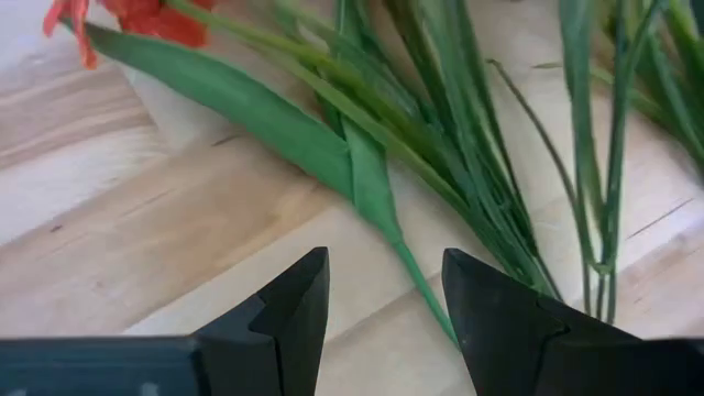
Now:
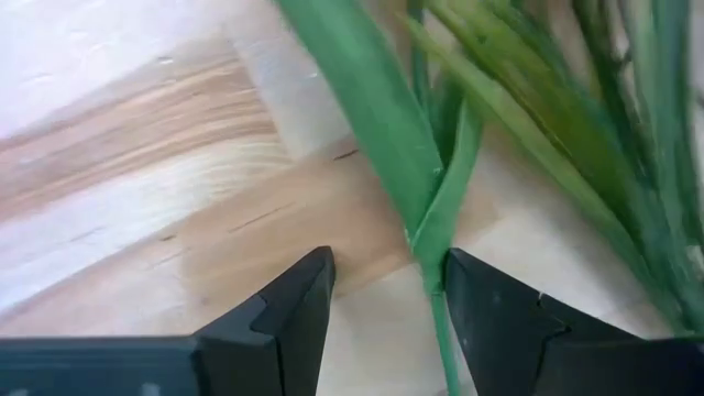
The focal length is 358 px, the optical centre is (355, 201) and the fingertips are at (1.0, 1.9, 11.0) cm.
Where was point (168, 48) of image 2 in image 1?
[38, 50]
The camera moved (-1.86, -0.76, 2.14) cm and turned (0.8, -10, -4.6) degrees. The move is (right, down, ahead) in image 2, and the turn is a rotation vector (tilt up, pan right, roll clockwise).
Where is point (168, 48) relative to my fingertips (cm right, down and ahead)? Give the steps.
Match in image 1: (38, 50)
Lens distortion: small, but the parallax is too slight for a reliable depth
Depth by eye ~ 9.7 cm
Right of the camera = (x - centre x) * depth / focal length = (168 - 355) * 9.7 / 358 = -5.1 cm
Down from the camera = (y - centre y) * depth / focal length = (48 - 201) * 9.7 / 358 = -4.1 cm
Offset = (right, down, depth) - fingertips = (-5.1, -4.1, 9.7) - (1.0, 1.9, 11.0) = (-6.1, -6.0, -1.3) cm
Is that point where the fingertips would close? no
